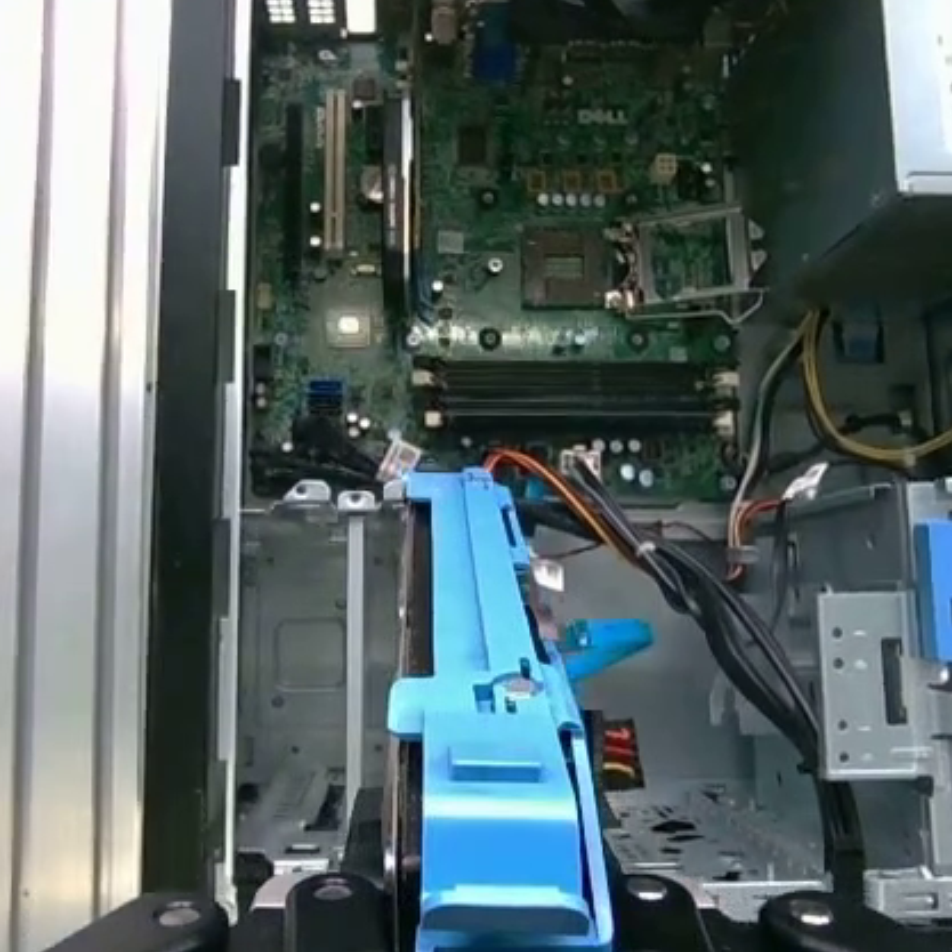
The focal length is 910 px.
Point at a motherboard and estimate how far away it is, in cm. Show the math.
Position in the image: (503, 243)
Opposite edges: (496, 443), (508, 30)
Size in the image = √((508 − 496)² + (443 − 30)²) = 413 px
Real size ≈ 21.2 cm
Distance = focal length × real size ÷ size in the image = 910 × 21.2 ÷ 413 = 46.7 cm
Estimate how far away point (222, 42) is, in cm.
31.0
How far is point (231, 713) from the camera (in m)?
0.287
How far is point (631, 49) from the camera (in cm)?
47.8
